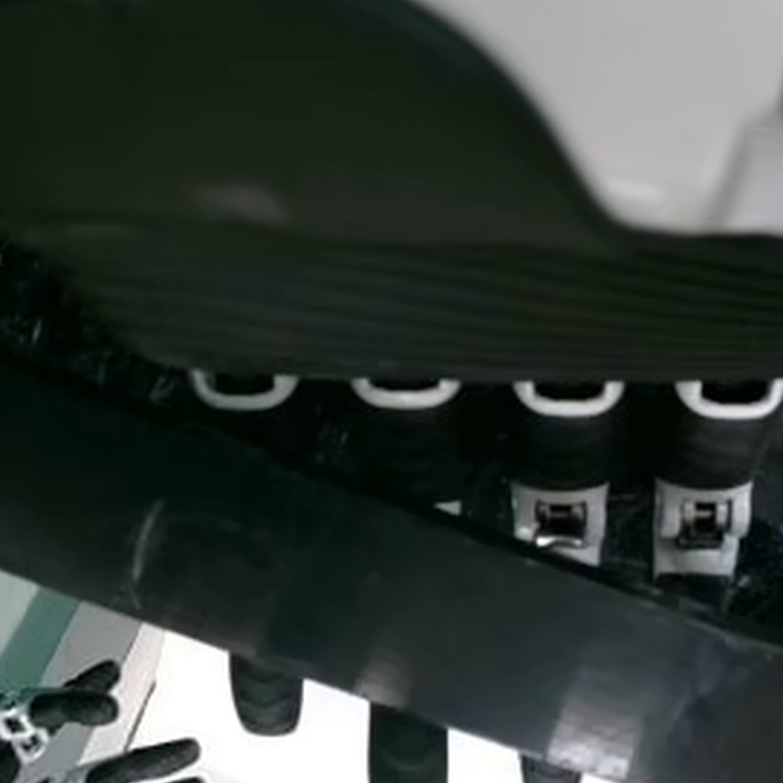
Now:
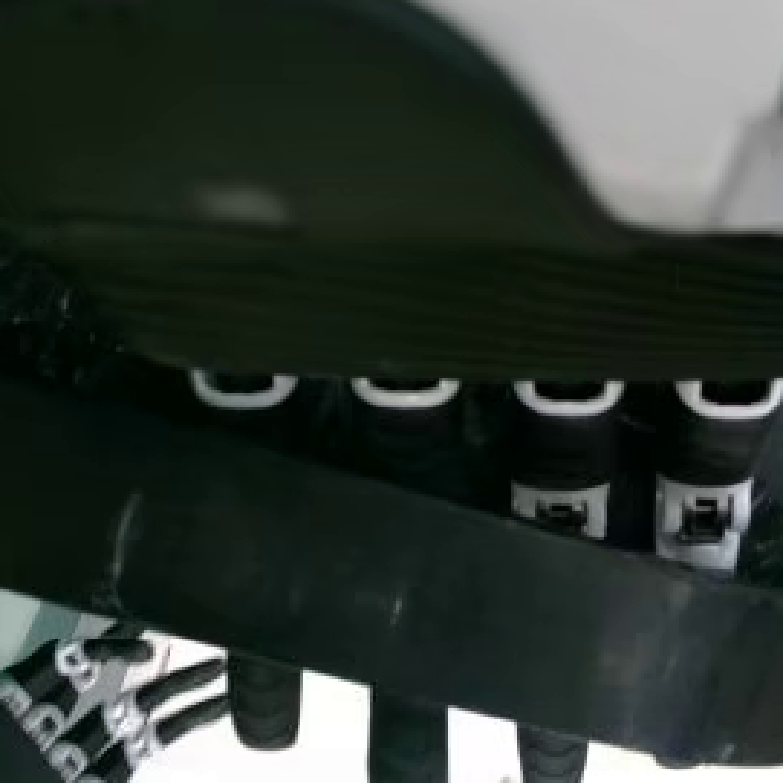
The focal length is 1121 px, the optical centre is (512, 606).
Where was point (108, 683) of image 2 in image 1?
[59, 753]
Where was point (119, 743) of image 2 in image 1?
out of view
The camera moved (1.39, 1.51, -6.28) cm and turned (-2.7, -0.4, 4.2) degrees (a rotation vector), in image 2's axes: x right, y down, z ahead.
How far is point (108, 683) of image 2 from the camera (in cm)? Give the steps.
In image 1: (59, 753)
Lens distortion: too large to triangulate
Estimated depth ≈ 41.9 cm
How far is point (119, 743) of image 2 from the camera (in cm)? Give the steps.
In image 1: out of view, so can't triangulate
Estimated depth ≈ 42.3 cm
